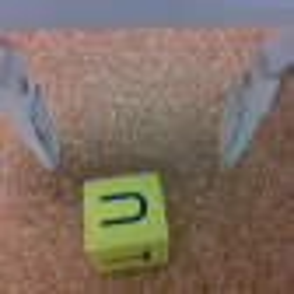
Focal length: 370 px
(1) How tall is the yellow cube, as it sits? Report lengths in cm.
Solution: 3.4 cm
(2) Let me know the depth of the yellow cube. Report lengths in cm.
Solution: 15.6 cm
